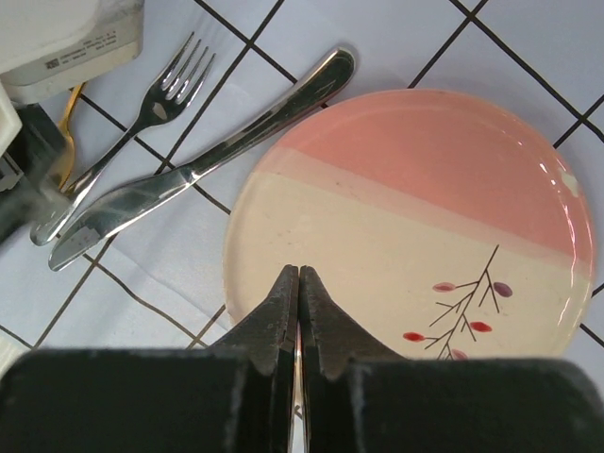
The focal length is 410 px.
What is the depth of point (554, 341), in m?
0.241
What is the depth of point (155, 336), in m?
0.269
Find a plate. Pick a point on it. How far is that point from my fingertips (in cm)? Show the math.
Where the fingertips would meet: at (299, 272), depth ~ 14.9 cm
Plate: at (410, 226), depth ~ 23.2 cm
Forward = object depth - fingertip depth = 23.2 - 14.9 = 8.3 cm
Right of the fingertips ~ 6.2 cm
Down from the fingertips ~ -1.7 cm
Total distance = sqrt(forward**2 + right**2 + down**2) = sqrt(8.3**2 + 6.2**2 + (-1.7)**2) = 10.5 cm
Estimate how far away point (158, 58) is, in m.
0.225
